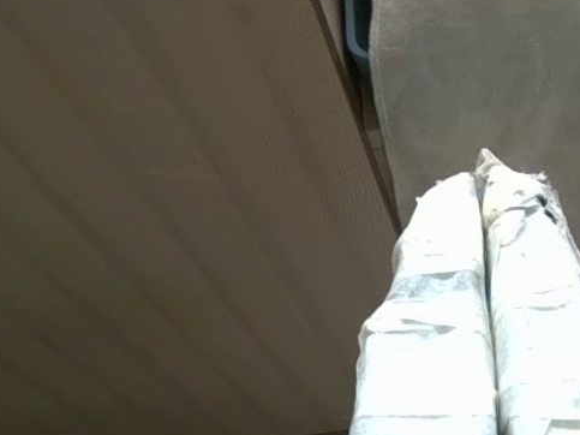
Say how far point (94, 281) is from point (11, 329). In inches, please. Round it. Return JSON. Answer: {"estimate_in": 3}
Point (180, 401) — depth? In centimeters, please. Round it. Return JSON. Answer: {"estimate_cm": 65}
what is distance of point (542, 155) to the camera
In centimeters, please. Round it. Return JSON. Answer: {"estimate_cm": 41}
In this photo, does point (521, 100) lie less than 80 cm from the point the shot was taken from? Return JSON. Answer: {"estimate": true}
